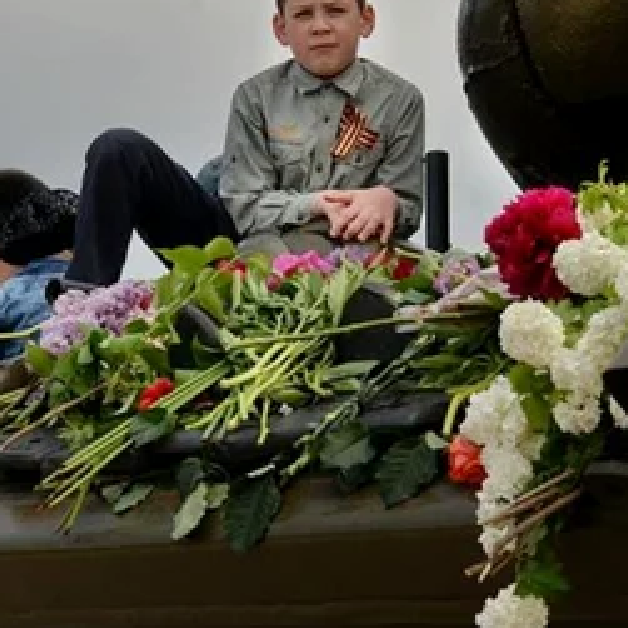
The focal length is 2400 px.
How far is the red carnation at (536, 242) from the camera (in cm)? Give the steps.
Endpoints: (535, 187), (535, 299)
Real size ≈ 18.7 cm
Size in pixels = 299 - 187 = 112 px
Distance from the camera = focal length × real size / size in pixels = 2400 × 18.7 / 112 = 400.7 cm
